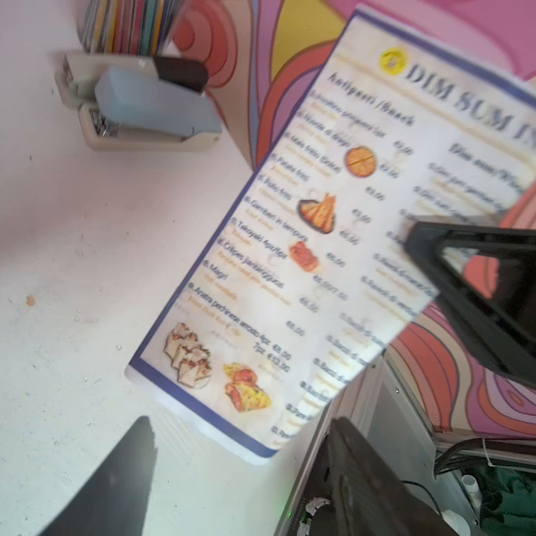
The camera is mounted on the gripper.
Operator: To crop away whatever lies beyond the small menu @ 417,135, on the side opposite the blue stapler @ 144,112, which edge of the image would you trim, right or left?
Robot: Right.
Operator: Which direction, right or left as seen by the camera, moves the blue stapler @ 144,112 horizontally farther from the small menu @ 417,135?
Robot: Left.
Operator: If this were one lens of a stereo pair, which would show the smaller disparity between left and right images: the small menu @ 417,135 or the blue stapler @ 144,112?
Robot: The blue stapler.
Operator: Suppose a cable pulls the blue stapler @ 144,112 and the small menu @ 417,135 toward the lens at the same speed. Does the blue stapler @ 144,112 arrive first?
Robot: No.
